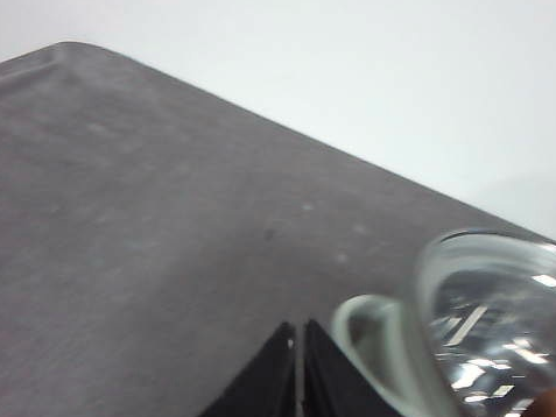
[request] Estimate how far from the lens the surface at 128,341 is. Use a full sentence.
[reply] Relative to the camera, the surface at 128,341 sits at a depth of 35.8 cm.
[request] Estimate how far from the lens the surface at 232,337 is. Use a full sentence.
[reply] Relative to the camera, the surface at 232,337 sits at a depth of 39.4 cm.
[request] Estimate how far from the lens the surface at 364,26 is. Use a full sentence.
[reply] Relative to the camera, the surface at 364,26 sits at a depth of 69.0 cm.
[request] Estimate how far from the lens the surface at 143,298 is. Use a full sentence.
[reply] Relative to the camera, the surface at 143,298 sits at a depth of 39.5 cm.
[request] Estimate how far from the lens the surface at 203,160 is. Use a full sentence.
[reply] Relative to the camera, the surface at 203,160 sits at a depth of 60.7 cm.
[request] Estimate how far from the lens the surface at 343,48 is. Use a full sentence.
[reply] Relative to the camera, the surface at 343,48 sits at a depth of 70.7 cm.
